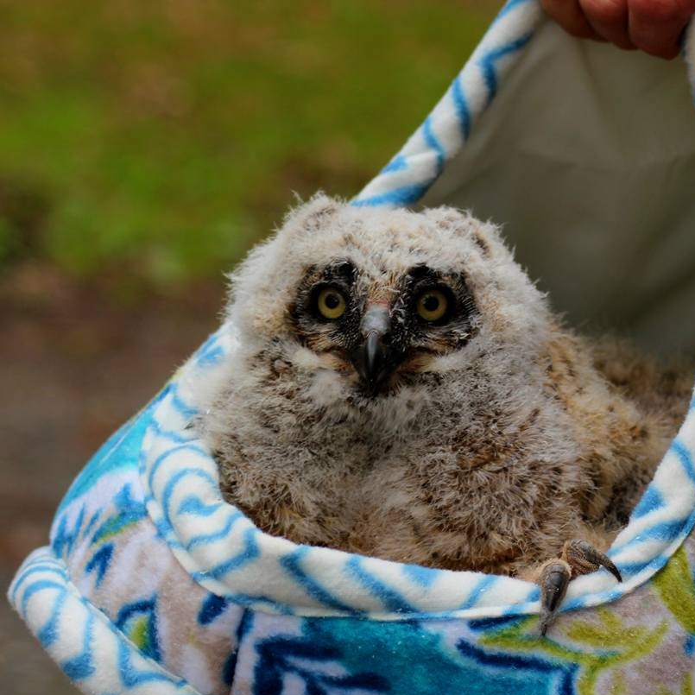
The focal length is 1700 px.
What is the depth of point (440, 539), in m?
0.499
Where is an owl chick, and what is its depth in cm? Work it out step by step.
Pixel: (428, 400)
Edges: (228, 317), (642, 489)
Span in the image = sqrt((642 - 228)^2 + (489 - 317)^2) = 448 px
Physical span: about 13.5 cm
Distance from the camera = focal length * physical span / span in the image = 1700 * 13.5 / 448 = 51.2 cm
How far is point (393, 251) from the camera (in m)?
0.506
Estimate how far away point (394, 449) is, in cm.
51.5
